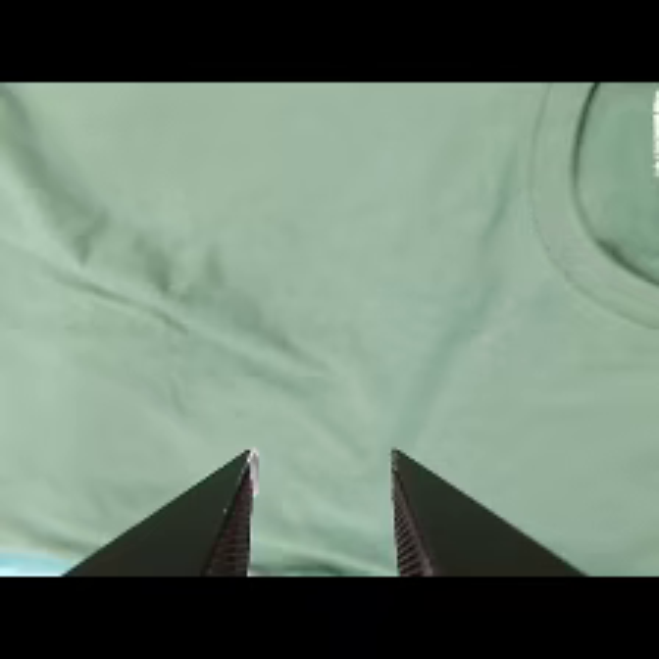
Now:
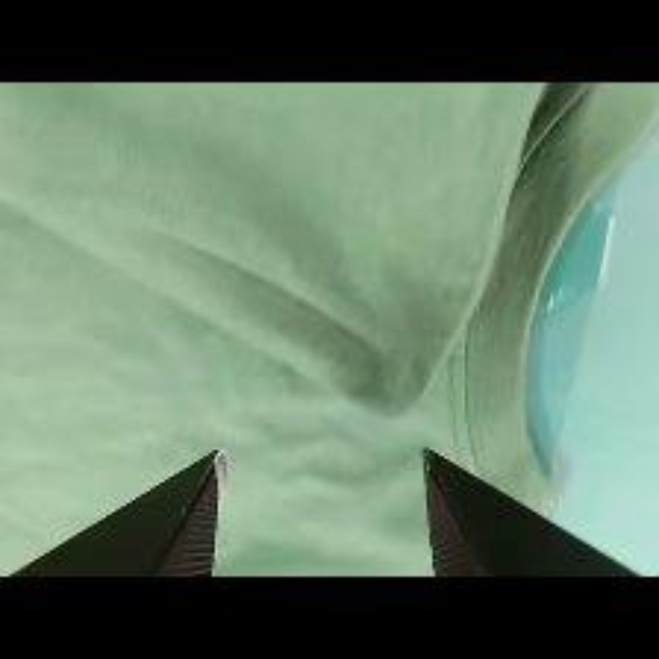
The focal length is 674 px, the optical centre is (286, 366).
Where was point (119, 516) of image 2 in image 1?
on the gripper
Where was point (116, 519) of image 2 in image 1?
on the gripper
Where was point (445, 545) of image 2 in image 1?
on the gripper
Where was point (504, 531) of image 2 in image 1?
on the gripper
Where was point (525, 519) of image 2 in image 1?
on the gripper
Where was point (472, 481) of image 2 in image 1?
on the gripper
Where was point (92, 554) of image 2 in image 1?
on the gripper
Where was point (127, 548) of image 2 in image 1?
on the gripper
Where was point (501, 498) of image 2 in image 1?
on the gripper
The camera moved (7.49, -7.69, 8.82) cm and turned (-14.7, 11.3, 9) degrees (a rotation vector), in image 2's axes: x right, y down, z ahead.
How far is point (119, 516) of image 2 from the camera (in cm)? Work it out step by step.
Match in image 1: it moves with the camera, so can't triangulate
Depth by eye ~ 12.8 cm
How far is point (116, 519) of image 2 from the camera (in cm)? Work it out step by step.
Match in image 1: it moves with the camera, so can't triangulate
Depth by eye ~ 12.6 cm
